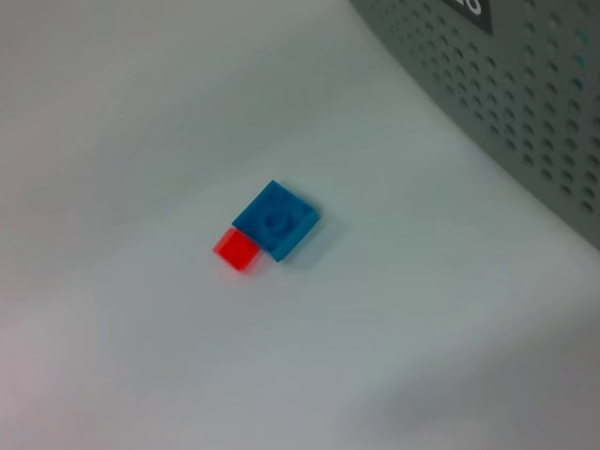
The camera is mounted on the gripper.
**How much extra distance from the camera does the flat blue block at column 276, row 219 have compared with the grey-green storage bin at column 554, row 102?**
Approximately 0.108 metres.

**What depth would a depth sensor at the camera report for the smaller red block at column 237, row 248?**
Approximately 0.325 metres.

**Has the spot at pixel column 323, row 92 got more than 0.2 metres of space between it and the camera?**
Yes.

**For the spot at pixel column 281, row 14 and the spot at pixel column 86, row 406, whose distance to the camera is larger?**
The spot at pixel column 281, row 14.

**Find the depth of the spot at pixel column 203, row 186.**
Approximately 0.364 metres.

